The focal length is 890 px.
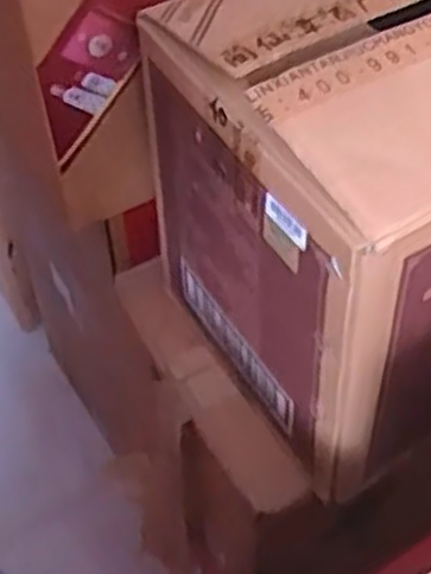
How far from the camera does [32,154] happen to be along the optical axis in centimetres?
62.9

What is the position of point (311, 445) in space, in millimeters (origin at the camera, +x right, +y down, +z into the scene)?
(63, 102, 590)

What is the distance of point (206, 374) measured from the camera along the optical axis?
2.289ft

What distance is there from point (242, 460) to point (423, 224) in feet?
0.99

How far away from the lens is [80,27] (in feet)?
1.76

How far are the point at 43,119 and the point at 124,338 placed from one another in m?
0.51

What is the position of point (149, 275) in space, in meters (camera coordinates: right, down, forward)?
(-0.054, -0.011, 0.741)

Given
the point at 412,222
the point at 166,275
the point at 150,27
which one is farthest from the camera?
the point at 166,275

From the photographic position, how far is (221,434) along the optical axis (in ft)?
2.21

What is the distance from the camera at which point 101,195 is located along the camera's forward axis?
0.65m

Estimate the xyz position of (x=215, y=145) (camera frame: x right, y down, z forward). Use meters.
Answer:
(0.000, -0.082, 0.508)

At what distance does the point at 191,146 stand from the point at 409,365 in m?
0.18

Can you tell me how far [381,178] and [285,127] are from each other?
5.7cm

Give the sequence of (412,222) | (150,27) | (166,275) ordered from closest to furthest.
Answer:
(412,222), (150,27), (166,275)

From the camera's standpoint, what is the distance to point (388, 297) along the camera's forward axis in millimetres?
452

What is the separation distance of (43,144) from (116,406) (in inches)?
22.24

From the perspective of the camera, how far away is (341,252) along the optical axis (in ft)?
1.41

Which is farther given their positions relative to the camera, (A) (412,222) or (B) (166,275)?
(B) (166,275)

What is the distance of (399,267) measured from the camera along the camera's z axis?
436mm

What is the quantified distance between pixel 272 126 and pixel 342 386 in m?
0.16

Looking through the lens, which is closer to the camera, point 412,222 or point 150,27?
point 412,222

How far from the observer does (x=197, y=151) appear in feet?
1.75
